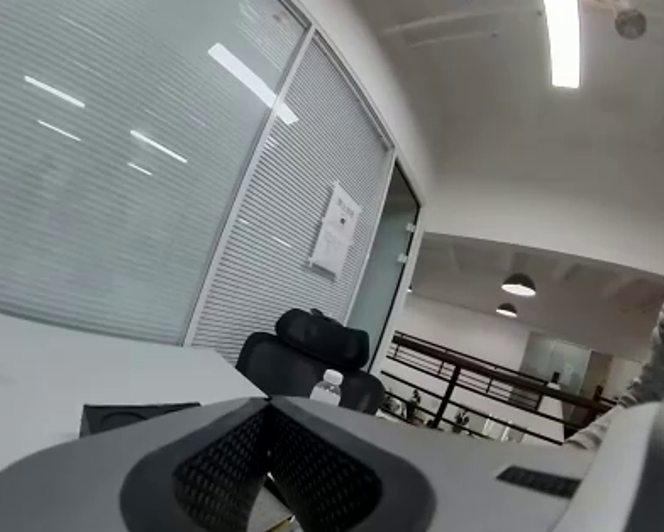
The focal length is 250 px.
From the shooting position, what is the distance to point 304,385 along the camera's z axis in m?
0.850

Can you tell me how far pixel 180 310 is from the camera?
0.824m

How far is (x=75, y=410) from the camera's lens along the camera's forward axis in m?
0.264

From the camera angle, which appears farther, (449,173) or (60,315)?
(449,173)

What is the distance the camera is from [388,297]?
272.0cm

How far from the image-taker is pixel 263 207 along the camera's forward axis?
3.494 ft

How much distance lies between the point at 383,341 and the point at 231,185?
7.419ft

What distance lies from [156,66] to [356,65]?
1.288m

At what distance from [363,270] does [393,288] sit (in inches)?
37.85

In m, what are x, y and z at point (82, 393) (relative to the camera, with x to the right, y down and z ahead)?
(-0.464, 0.256, 0.311)

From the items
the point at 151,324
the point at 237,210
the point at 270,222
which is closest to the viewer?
the point at 151,324

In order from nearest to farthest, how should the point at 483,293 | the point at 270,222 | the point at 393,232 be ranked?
the point at 270,222, the point at 393,232, the point at 483,293

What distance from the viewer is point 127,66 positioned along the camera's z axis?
512mm

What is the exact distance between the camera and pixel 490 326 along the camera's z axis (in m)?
5.124

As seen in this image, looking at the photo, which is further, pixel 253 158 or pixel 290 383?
pixel 253 158

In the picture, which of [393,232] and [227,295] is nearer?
[227,295]

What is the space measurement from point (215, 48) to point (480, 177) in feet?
9.288

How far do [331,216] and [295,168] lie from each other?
14.21 inches

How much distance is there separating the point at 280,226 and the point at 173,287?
56.0cm

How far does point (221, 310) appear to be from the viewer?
38.15 inches

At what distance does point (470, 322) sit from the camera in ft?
17.295

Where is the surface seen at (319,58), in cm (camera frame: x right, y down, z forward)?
(-1.3, -113.4, 119.6)

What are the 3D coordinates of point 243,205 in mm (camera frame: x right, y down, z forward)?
(-353, -248, 977)
